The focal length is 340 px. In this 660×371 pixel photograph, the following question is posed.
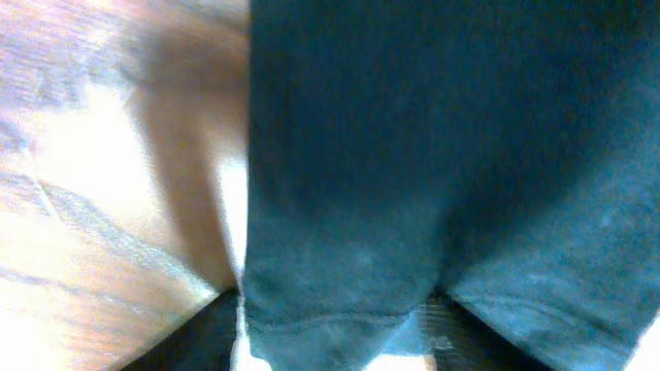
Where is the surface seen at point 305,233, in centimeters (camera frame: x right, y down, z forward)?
(-0.7, 1.2, 8.4)

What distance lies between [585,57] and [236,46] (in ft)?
0.225

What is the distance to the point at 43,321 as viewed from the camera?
0.310ft

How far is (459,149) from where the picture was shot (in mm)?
76

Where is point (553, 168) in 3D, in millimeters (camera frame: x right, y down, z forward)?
(53, -4, 80)

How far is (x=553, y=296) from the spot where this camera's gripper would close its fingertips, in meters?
0.069

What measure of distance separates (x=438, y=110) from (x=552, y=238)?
0.051 metres

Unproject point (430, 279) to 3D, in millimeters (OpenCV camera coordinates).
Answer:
(28, 27, 95)

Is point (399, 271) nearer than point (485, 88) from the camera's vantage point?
No

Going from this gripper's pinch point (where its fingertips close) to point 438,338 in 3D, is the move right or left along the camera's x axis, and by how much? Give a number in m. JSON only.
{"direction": "right", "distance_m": 0.027}

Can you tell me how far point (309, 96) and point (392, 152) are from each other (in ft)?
0.072

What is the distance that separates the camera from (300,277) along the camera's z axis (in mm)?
91

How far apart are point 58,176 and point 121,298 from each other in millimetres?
39

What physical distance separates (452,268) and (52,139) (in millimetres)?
99

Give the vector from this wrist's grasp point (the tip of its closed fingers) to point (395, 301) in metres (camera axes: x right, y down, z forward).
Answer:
(0.019, 0.000, 0.003)

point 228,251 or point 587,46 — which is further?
point 228,251

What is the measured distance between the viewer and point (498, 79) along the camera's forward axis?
68mm

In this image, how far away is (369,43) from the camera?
63mm

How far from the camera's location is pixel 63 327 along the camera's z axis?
96mm

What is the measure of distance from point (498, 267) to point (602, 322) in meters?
0.048

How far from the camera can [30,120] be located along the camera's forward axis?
0.064 meters

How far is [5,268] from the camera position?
0.272ft

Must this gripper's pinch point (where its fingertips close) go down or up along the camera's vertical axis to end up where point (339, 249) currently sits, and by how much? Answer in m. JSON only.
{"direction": "up", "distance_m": 0.017}

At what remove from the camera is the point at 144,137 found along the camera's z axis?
0.224ft

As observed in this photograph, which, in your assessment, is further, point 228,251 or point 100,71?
point 228,251
